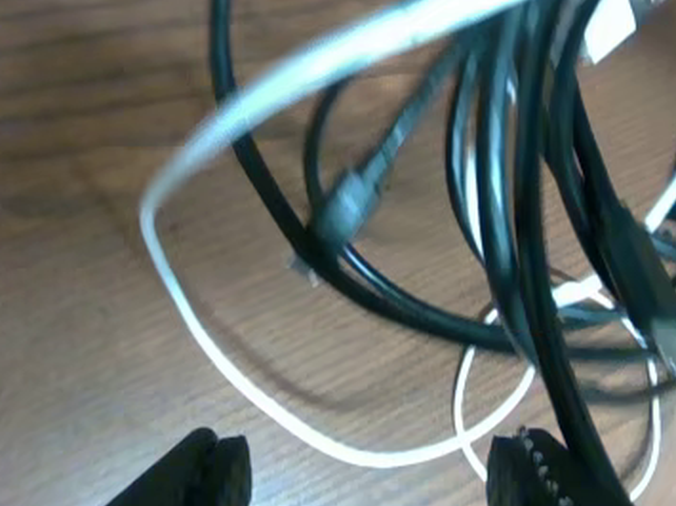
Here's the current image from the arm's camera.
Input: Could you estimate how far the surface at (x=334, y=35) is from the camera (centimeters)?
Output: approximately 26.6 centimeters
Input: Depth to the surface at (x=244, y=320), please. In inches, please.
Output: approximately 9.3 inches
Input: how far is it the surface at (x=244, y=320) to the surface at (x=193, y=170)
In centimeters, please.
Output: approximately 6.0 centimeters
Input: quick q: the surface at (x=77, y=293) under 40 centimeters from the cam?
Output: yep
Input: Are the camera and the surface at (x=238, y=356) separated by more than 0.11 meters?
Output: yep
